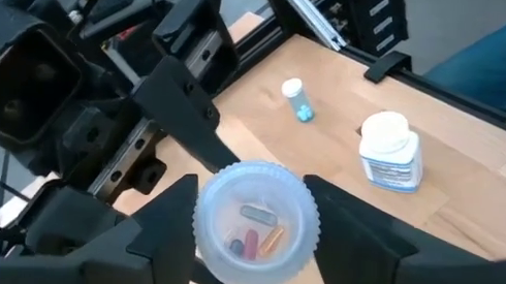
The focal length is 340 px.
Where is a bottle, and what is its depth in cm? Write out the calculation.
Pixel: (254, 225)
Edge pixels: (193, 225), (318, 225)
Apparent size = 318 - 193 = 125 px
True size ≈ 3.1 cm
Distance from the camera = focal length · true size / apparent size = 340 · 3.1 / 125 = 8.4 cm
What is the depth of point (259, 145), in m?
0.479
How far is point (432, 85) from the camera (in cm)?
40.1
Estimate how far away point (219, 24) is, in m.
0.180
